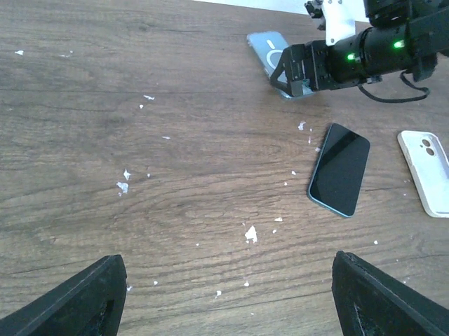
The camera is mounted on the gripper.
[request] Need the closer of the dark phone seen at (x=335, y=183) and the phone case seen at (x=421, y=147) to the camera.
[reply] That would be the dark phone.
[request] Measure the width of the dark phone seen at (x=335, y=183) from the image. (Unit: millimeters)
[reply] Just about 71 mm.
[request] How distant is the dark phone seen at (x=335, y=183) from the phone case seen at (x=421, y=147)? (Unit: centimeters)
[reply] My estimate is 20.8 cm.
